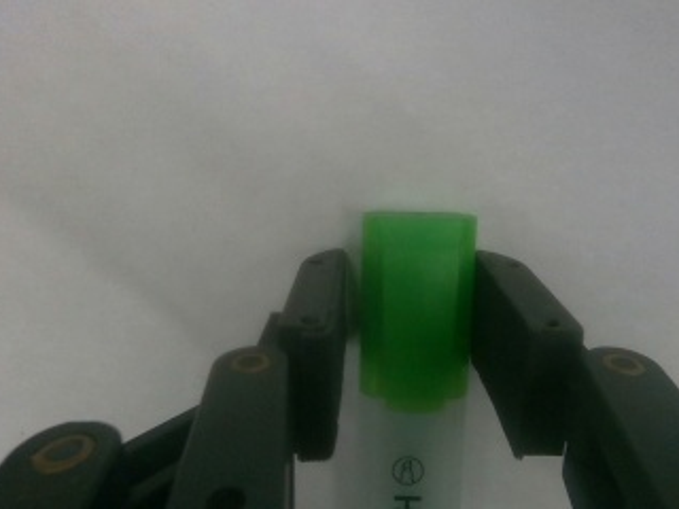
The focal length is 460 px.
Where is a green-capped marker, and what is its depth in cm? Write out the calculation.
Location: (419, 244)
Edge pixels: (416, 410), (420, 213)
Size in pixels = √((420 - 416)² + (410 - 213)²) = 197 px
Physical size ≈ 3.7 cm
Distance from the camera = focal length · physical size / size in pixels = 460 · 3.7 / 197 = 8.6 cm
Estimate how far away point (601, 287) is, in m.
0.108
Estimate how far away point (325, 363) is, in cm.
6.9
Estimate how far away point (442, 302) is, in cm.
8.3
